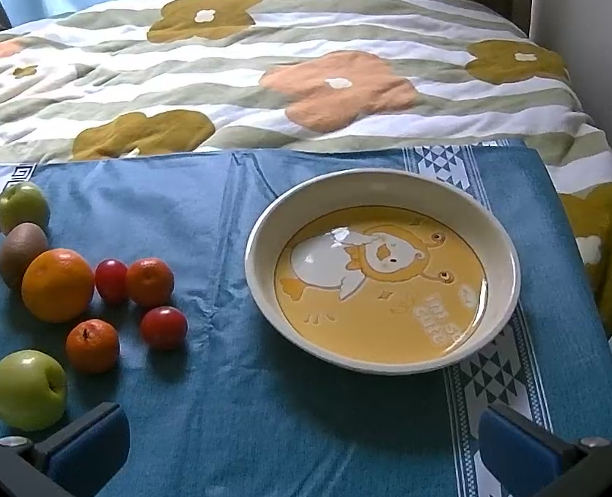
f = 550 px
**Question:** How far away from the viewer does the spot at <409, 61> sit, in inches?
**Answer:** 42.4

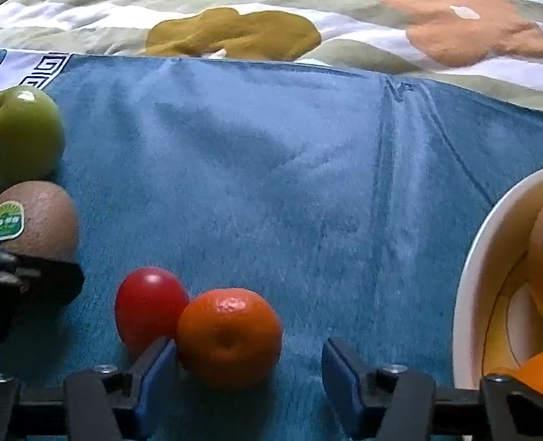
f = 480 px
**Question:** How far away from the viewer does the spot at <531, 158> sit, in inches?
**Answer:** 9.4

